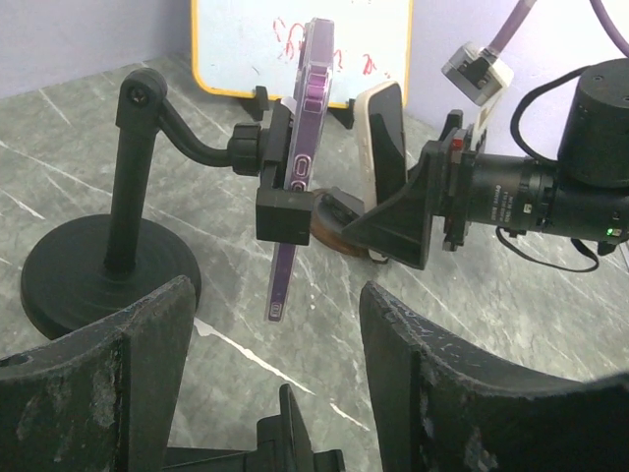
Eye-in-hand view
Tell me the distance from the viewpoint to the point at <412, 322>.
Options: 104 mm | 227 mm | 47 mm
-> 104 mm
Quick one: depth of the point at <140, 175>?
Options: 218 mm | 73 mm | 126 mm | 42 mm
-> 218 mm
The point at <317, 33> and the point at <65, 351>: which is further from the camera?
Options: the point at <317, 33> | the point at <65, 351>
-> the point at <317, 33>
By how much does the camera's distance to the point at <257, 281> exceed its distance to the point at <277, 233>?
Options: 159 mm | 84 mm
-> 159 mm
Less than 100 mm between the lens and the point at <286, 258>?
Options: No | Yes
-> No
